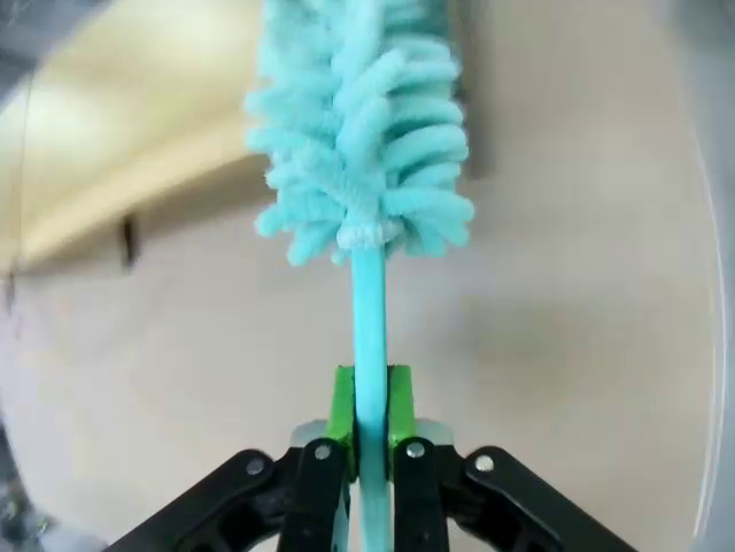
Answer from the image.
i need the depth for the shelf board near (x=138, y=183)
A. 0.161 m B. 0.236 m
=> B
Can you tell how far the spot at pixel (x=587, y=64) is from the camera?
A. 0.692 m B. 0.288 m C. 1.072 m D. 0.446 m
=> B
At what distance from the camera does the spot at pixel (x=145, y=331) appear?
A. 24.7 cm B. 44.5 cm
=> B
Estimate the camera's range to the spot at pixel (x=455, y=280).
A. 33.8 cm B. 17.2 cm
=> A
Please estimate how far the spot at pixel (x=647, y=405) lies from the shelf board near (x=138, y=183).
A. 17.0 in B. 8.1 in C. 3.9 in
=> A
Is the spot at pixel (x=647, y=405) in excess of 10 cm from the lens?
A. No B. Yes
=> B
